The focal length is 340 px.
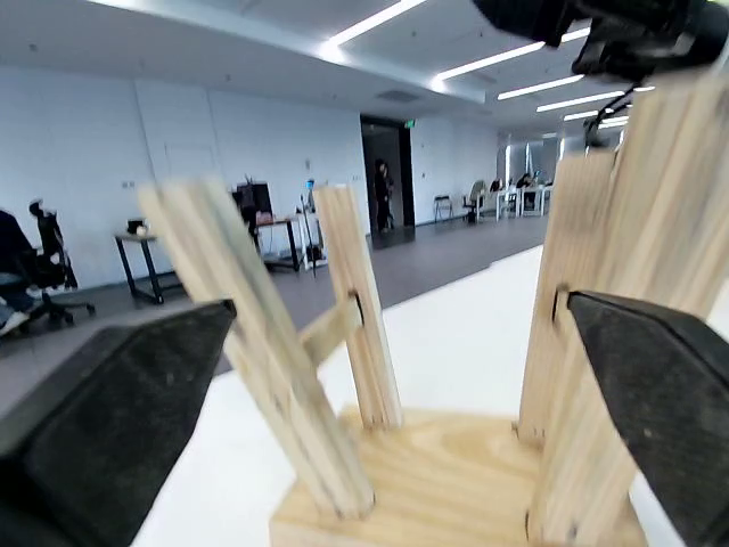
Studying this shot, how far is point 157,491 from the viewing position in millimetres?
65

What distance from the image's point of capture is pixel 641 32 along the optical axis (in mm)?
194

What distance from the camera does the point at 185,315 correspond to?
0.078 meters

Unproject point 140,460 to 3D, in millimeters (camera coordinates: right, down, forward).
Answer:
(-44, 31, 62)

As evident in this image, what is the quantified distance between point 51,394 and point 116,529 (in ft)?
0.079

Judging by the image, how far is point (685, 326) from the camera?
0.212 ft

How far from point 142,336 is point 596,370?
3.94 inches

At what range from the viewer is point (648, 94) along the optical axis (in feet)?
0.380

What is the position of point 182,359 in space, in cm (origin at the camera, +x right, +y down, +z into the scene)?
(-4.4, 1.5, 7.5)

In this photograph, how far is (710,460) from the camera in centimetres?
5.5

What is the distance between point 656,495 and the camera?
0.216ft

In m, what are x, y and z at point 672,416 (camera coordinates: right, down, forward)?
(0.053, 0.023, 0.062)

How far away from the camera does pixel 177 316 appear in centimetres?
7.6

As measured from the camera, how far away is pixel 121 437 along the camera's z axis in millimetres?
58

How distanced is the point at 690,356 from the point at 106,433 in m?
0.099
